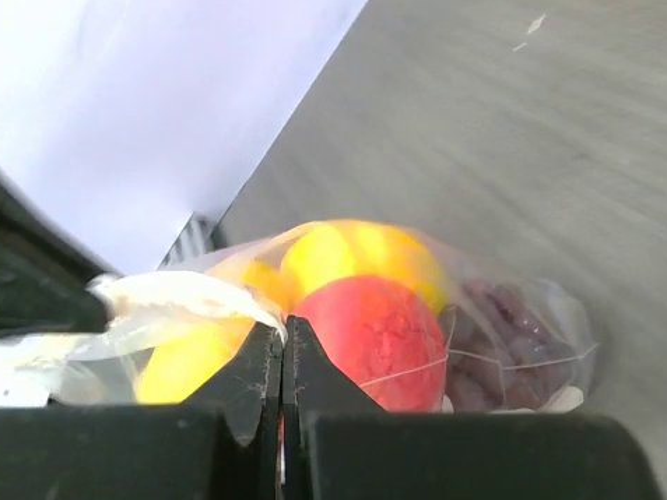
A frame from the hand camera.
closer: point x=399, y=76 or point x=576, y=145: point x=576, y=145
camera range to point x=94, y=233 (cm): 70
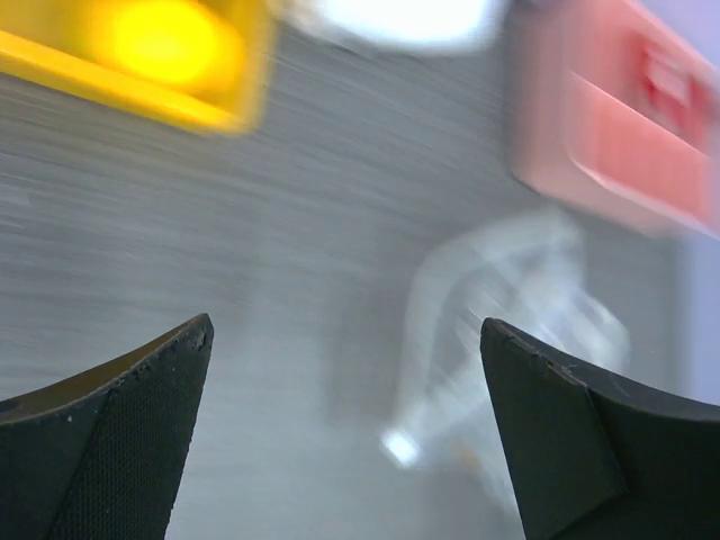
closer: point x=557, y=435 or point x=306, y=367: point x=557, y=435
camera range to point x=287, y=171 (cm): 36
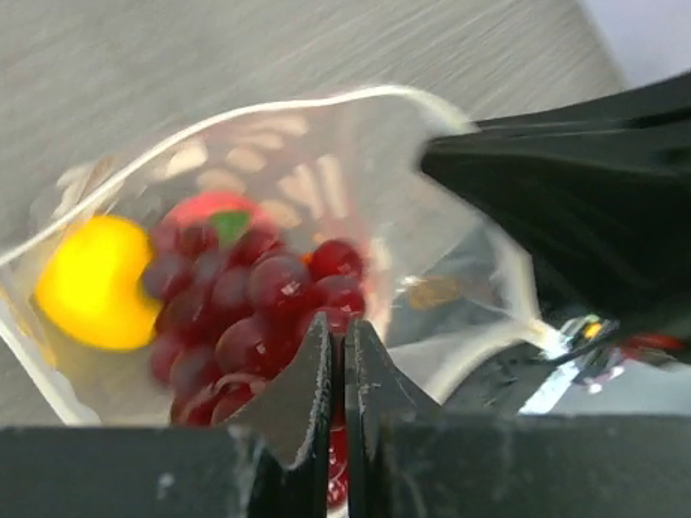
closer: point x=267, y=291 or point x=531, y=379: point x=267, y=291
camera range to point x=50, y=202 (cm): 35
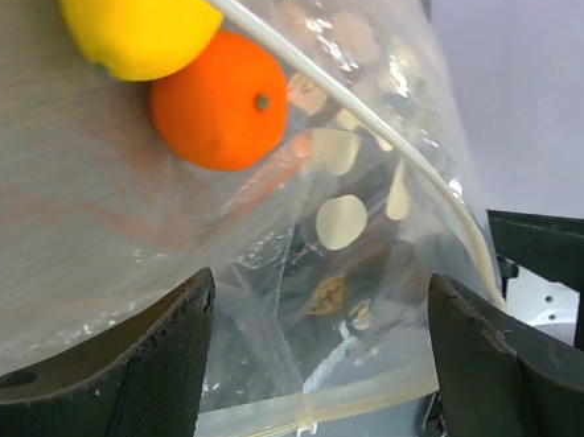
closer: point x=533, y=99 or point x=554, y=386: point x=554, y=386
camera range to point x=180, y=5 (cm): 21
